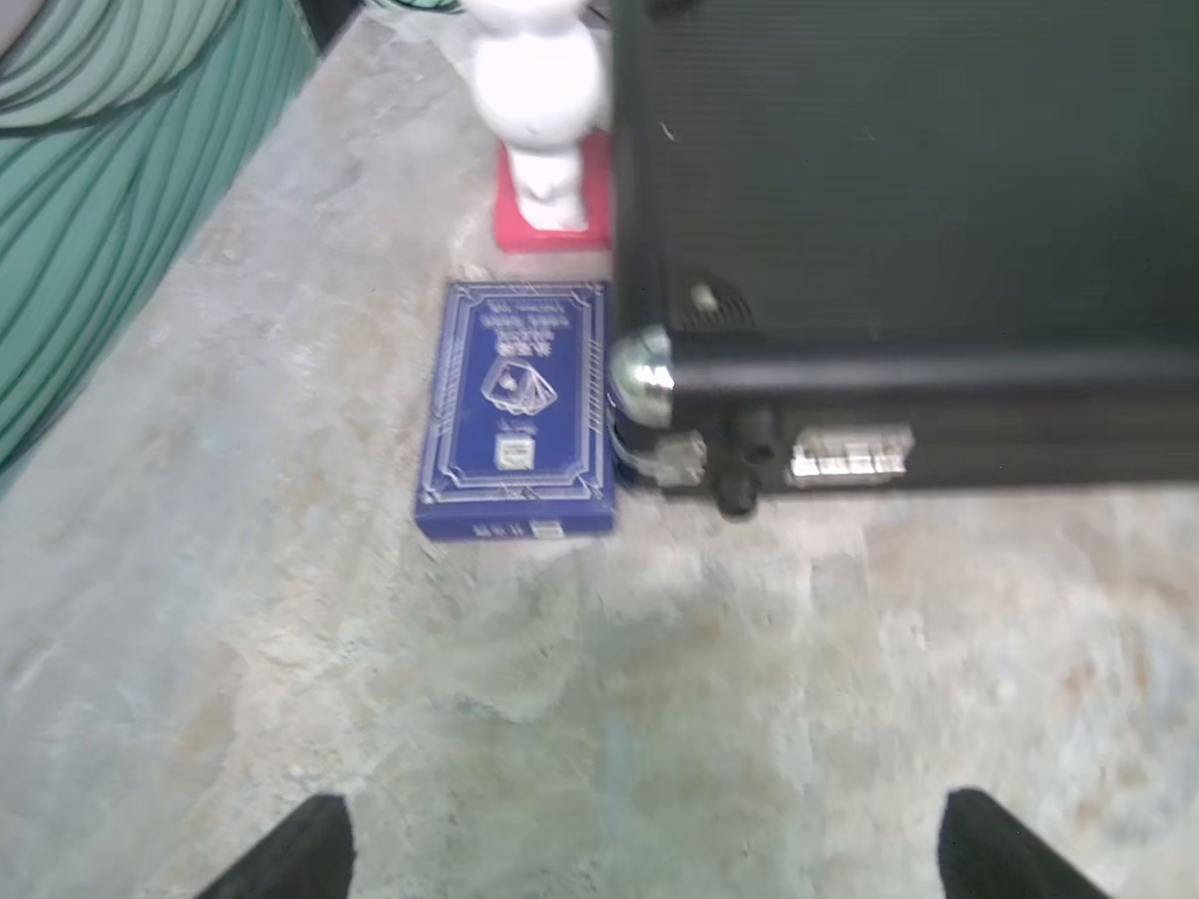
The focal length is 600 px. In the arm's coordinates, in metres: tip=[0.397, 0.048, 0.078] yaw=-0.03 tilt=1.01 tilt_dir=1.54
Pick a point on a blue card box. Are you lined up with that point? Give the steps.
Blue card box: pixel (518, 407)
Where the gripper would land if lowered straight down: (642, 830)
Offset right in the image ≈ -0.040 m
Offset up in the image ≈ 0.115 m
Image right, in the arm's axes = (cos(yaw), sin(yaw)) = (cos(-0.03), sin(-0.03)) = (1.000, -0.030)
Image up, in the arm's axes = (-sin(yaw), cos(yaw)) = (0.030, 1.000)
Move = offset right × image right + offset up × image up = -0.040 × (1.000, -0.030) + 0.115 × (0.030, 1.000) = (-0.037, 0.116) m
Target = tip + move = (0.397, 0.048) + (-0.037, 0.116) = (0.360, 0.164) m
Distance to move = √((-0.037)² + 0.116²) = 0.122 m
Lined up (within 0.02 m)? 0.122 ≥ 0.02, so no
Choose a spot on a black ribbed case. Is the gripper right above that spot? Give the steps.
Black ribbed case: pixel (1047, 188)
Where the gripper would land if lowered straight down: (642, 830)
Offset right in the image ≈ 0.121 m
Offset up in the image ≈ 0.153 m
Image right, in the arm's axes = (cos(yaw), sin(yaw)) = (cos(-0.03), sin(-0.03)) = (1.000, -0.030)
Image up, in the arm's axes = (-sin(yaw), cos(yaw)) = (0.030, 1.000)
Move = offset right × image right + offset up × image up = 0.121 × (1.000, -0.030) + 0.153 × (0.030, 1.000) = (0.126, 0.149) m
Target = tip + move = (0.397, 0.048) + (0.126, 0.149) = (0.523, 0.197) m
Distance to move = √(0.126² + 0.149²) = 0.195 m
Lined up (within 0.02 m)? 0.195 ≥ 0.02, so no
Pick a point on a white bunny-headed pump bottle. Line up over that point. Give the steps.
White bunny-headed pump bottle: pixel (538, 84)
Where the gripper would land if lowered straight down: (642, 830)
Offset right in the image ≈ -0.032 m
Offset up in the image ≈ 0.193 m
Image right, in the arm's axes = (cos(yaw), sin(yaw)) = (cos(-0.03), sin(-0.03)) = (1.000, -0.030)
Image up, in the arm's axes = (-sin(yaw), cos(yaw)) = (0.030, 1.000)
Move = offset right × image right + offset up × image up = -0.032 × (1.000, -0.030) + 0.193 × (0.030, 1.000) = (-0.026, 0.194) m
Target = tip + move = (0.397, 0.048) + (-0.026, 0.194) = (0.371, 0.242) m
Distance to move = √((-0.026)² + 0.194²) = 0.196 m
Lined up before moving (within 0.02 m)? 0.196 ≥ 0.02, so no
